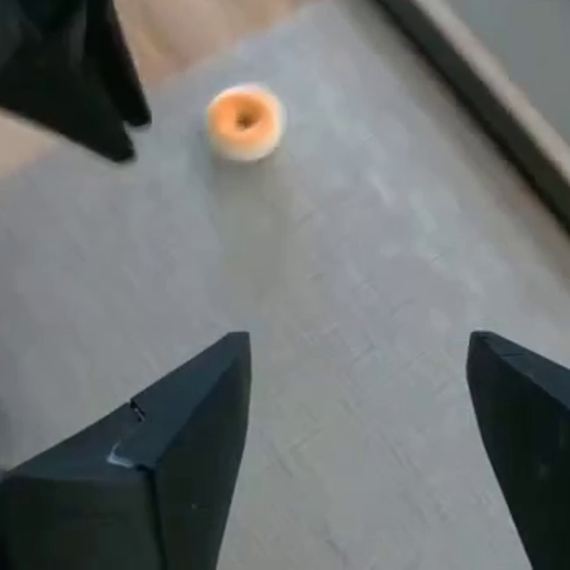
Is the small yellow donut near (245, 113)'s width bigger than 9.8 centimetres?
nope

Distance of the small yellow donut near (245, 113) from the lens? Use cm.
33.5

